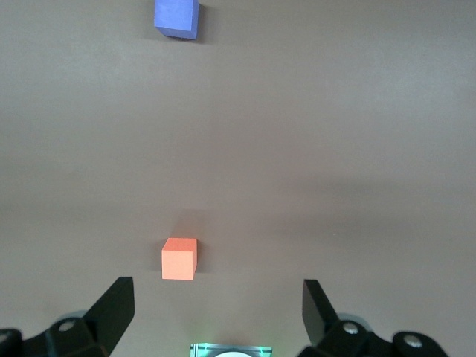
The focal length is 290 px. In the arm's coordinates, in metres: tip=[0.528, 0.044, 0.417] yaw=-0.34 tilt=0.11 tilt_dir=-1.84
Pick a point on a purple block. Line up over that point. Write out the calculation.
Purple block: at (175, 17)
Going straight down, the gripper lands at: (230, 162)
Error right in the image: about -0.082 m
Error up in the image: about 0.249 m
Image right, in the arm's axes = (cos(yaw), sin(yaw)) = (cos(-0.34), sin(-0.34)) = (0.943, -0.333)
Image up, in the arm's axes = (-sin(yaw), cos(yaw)) = (0.333, 0.943)
Move = error right * image right + error up * image up = -0.082 * (0.943, -0.333) + 0.249 * (0.333, 0.943) = (0.006, 0.262) m
Goal = tip + move = (0.528, 0.044) + (0.006, 0.262) = (0.534, 0.306) m
Length of the move = sqrt(0.006^2 + 0.262^2) = 0.262 m
Lined up already (within 0.02 m)? 0.262 >= 0.02, so no
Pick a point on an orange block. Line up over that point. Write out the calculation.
Orange block: at (178, 259)
Going straight down, the gripper lands at: (230, 162)
Error right in the image: about -0.105 m
Error up in the image: about -0.181 m
Image right, in the arm's axes = (cos(yaw), sin(yaw)) = (cos(-0.34), sin(-0.34)) = (0.943, -0.333)
Image up, in the arm's axes = (-sin(yaw), cos(yaw)) = (0.333, 0.943)
Move = error right * image right + error up * image up = -0.105 * (0.943, -0.333) + (-0.181) * (0.333, 0.943) = (-0.159, -0.136) m
Goal = tip + move = (0.528, 0.044) + (-0.159, -0.136) = (0.369, -0.092) m
Length of the move = sqrt((-0.159)^2 + (-0.136)^2) = 0.209 m
Lined up already (within 0.02 m)? 0.209 >= 0.02, so no
